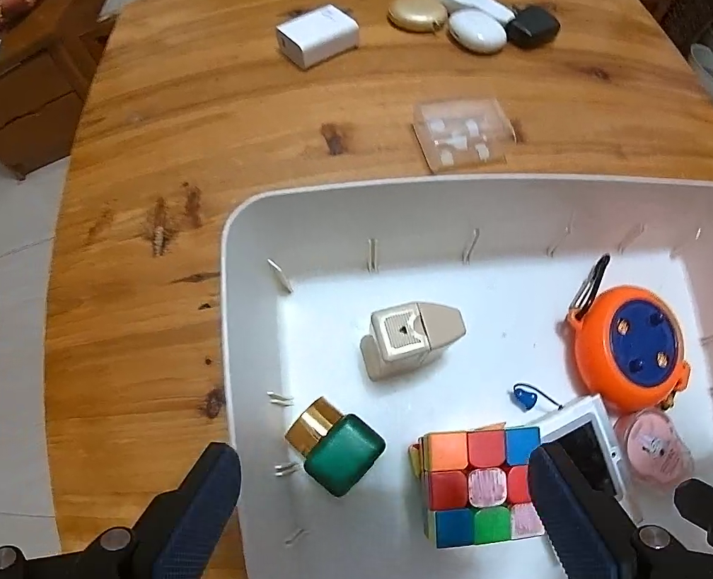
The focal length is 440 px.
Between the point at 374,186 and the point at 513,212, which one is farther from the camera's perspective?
the point at 513,212

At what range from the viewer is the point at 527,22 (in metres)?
0.323

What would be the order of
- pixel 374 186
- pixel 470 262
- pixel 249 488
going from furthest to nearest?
pixel 470 262, pixel 374 186, pixel 249 488

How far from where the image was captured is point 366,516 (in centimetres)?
21.8

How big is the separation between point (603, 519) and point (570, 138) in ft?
1.023

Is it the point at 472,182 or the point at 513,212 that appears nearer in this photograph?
the point at 472,182

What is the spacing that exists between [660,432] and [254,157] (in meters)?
0.330

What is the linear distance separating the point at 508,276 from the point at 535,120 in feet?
0.472

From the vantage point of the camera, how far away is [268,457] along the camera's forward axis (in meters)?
0.190

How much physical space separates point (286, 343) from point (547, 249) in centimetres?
17.3

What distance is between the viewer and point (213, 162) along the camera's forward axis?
300 mm

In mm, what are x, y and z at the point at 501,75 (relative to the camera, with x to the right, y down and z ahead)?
(120, -186, 326)

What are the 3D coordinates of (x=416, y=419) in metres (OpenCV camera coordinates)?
(0.034, 0.073, 0.236)

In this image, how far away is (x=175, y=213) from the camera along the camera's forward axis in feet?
0.941

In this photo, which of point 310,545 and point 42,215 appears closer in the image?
point 310,545

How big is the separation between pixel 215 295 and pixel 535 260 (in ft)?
0.673

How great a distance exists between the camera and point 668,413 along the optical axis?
0.228 meters

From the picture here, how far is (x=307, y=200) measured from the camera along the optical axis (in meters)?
0.194

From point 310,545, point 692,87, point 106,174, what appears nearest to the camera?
point 310,545

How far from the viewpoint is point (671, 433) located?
8.25 inches

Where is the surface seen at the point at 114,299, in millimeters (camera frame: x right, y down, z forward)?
(-167, 3, 267)

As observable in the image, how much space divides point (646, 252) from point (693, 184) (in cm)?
8.4

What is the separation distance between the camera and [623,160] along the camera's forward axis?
0.297 metres
